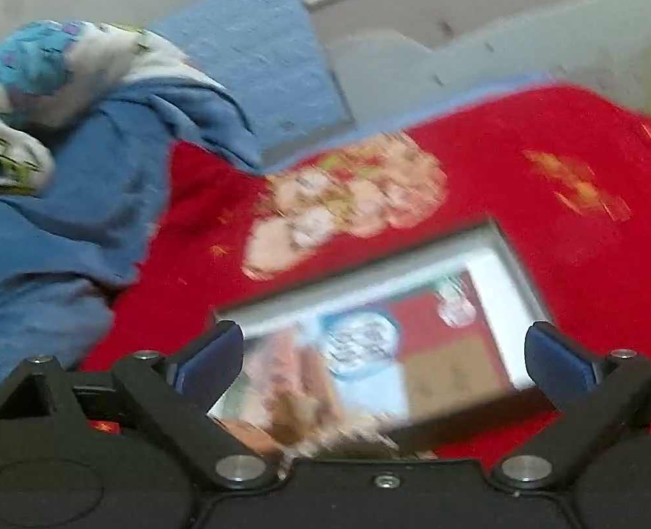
Q: how far is the surface at x=145, y=369 from the surface at x=389, y=55 in real life
Answer in millimetres. A rough figure will do.
A: It's about 1097mm.
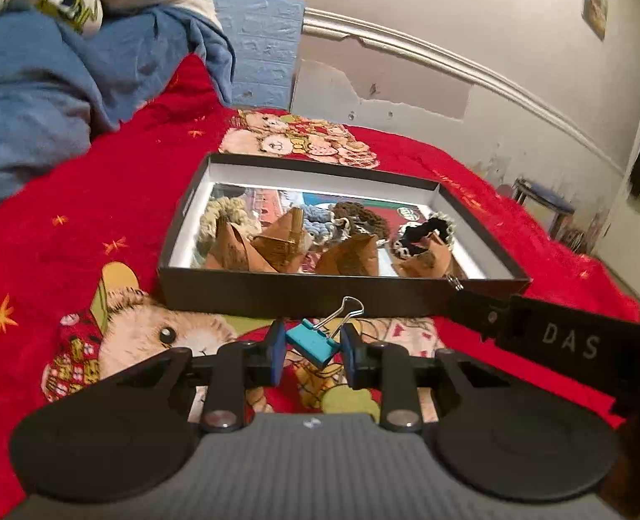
Q: how far is the surface at x=142, y=348 from the surface at x=204, y=48 in real life
Answer in millimetres. A rough figure will do.
A: It's about 690mm.
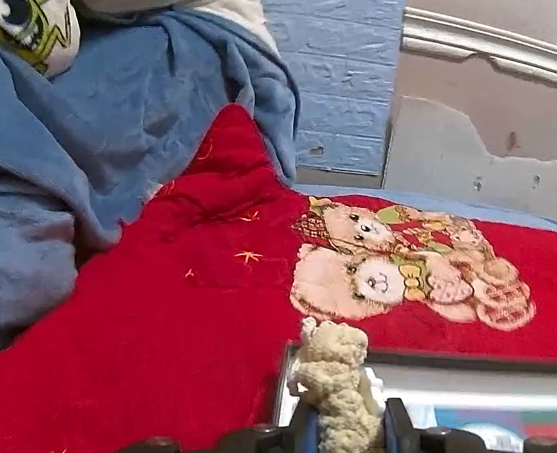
Q: how far is the surface at x=88, y=262 from the surface at x=142, y=409 in real life
Answer in millimetres. A rough figure will do.
A: It's about 225mm.
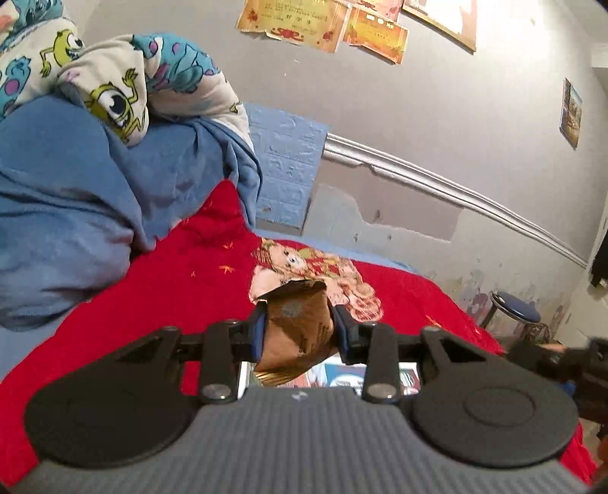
Q: how far is the surface at x=170, y=206 from the surface at x=73, y=228 in real life
Answer in millimetres. A rough figure will do.
A: It's about 321mm.
